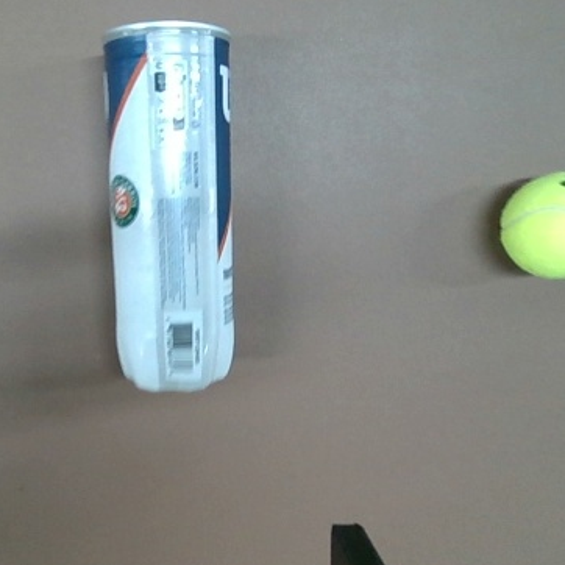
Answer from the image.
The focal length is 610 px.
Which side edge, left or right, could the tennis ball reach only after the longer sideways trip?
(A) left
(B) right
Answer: (A)
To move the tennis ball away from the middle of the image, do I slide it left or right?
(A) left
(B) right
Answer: (B)
